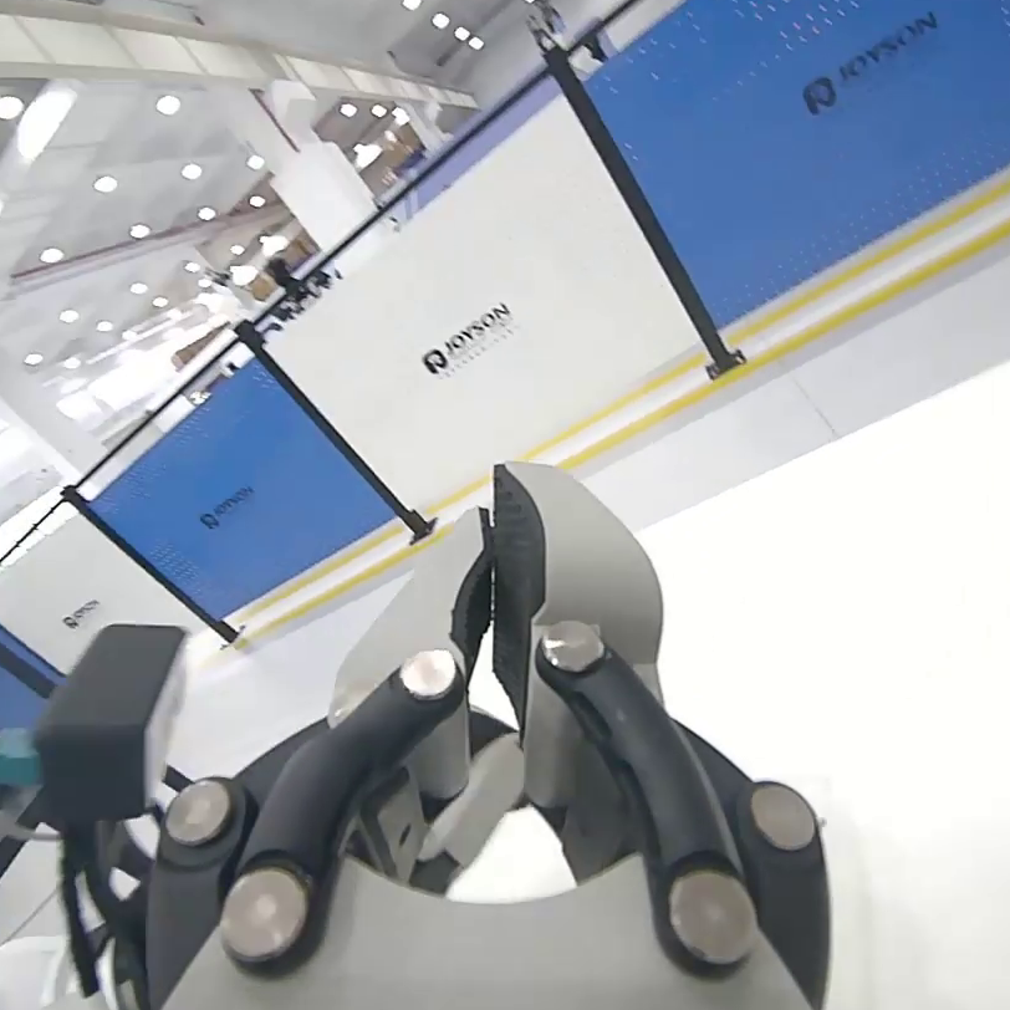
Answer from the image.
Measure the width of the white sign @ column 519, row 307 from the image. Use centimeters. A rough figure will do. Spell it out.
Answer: Eighty-five centimetres
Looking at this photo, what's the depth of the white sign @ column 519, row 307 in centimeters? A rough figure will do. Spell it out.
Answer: One hundred ninety-four centimetres
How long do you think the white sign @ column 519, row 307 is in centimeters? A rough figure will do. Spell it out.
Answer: One hundred twenty-two centimetres
